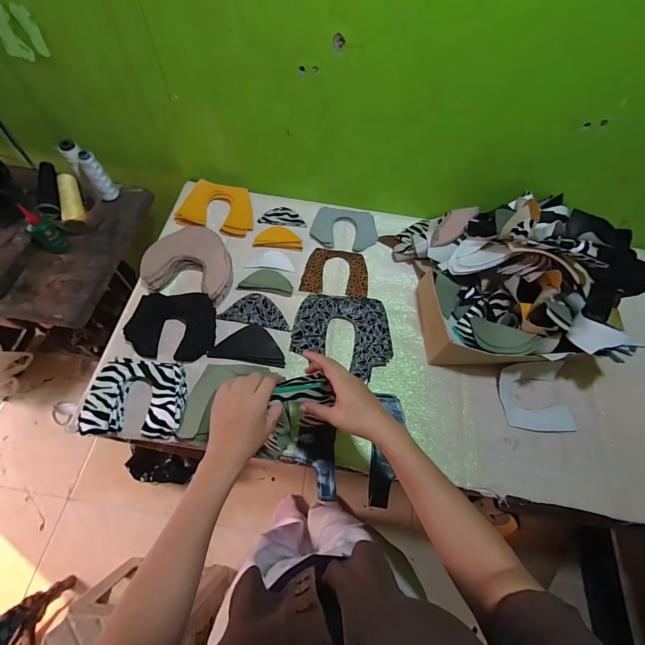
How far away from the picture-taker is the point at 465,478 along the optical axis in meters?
0.559

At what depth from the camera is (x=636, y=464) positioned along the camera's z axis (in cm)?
57.0

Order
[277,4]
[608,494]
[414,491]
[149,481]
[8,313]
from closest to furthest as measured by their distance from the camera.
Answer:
1. [414,491]
2. [277,4]
3. [608,494]
4. [8,313]
5. [149,481]

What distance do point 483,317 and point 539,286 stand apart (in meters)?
0.105

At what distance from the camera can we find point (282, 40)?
0.540m

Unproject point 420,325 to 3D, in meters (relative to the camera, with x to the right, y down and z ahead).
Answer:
(0.205, 0.006, 0.687)

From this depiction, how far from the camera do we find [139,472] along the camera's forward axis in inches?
44.30

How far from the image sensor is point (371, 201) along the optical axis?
81.3cm

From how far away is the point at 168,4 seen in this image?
0.516 m

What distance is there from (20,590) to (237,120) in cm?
148.7

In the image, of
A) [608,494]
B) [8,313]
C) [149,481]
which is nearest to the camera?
[608,494]

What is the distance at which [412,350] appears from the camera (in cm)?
66.3

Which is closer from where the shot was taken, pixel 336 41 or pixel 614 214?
pixel 336 41

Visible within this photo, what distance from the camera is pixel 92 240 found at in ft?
2.454

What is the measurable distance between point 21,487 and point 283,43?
1.531 m

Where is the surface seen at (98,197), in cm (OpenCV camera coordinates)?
(-52.1, -29.0, 76.1)

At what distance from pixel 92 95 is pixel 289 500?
123.7cm

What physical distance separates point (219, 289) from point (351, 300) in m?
0.277

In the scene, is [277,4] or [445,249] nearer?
[277,4]

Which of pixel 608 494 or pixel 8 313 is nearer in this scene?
pixel 608 494

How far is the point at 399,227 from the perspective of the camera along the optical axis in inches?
31.64

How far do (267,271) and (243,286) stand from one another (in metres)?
0.060

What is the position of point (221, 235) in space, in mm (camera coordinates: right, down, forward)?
(-233, -200, 756)
